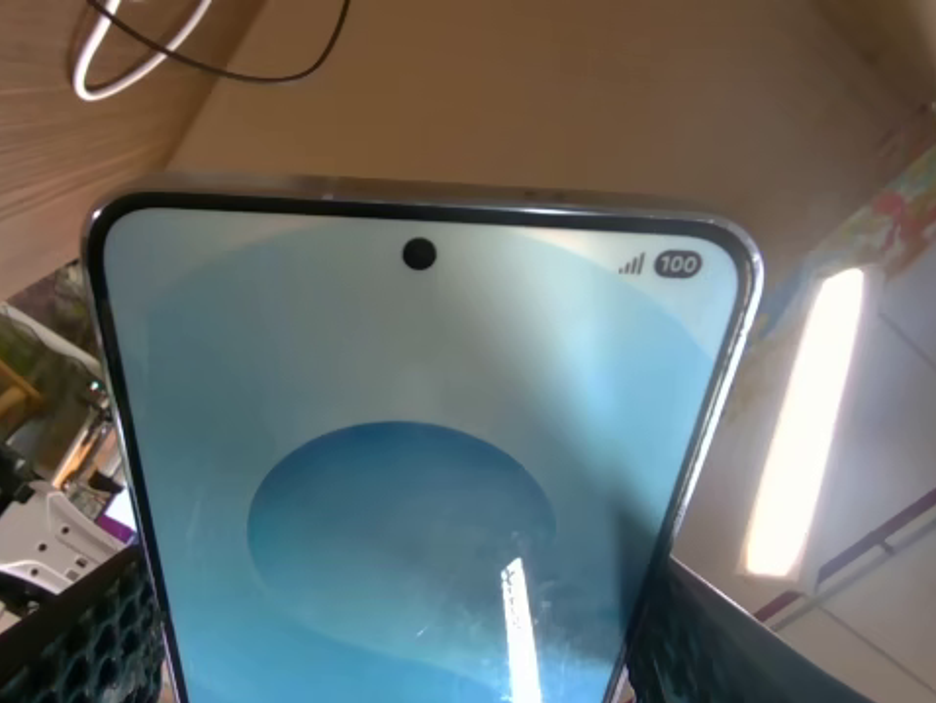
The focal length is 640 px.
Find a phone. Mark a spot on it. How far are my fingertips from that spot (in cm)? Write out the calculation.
Where the fingertips would meet: at (394, 579), depth: about 9.5 cm
Phone: at (423, 361), depth: about 7.2 cm
Forward = object depth - fingertip depth = 7.2 - 9.5 = -2.3 cm
Right of the fingertips: about 0.4 cm
Down from the fingertips: about -3.3 cm
Straight-line distance = sqrt(forward^2 + right^2 + down^2) = sqrt((-2.3)^2 + 0.4^2 + (-3.3)^2) = 4.0 cm
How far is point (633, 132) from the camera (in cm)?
81.1
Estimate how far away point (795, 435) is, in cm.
229.0
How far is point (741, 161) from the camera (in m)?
0.82
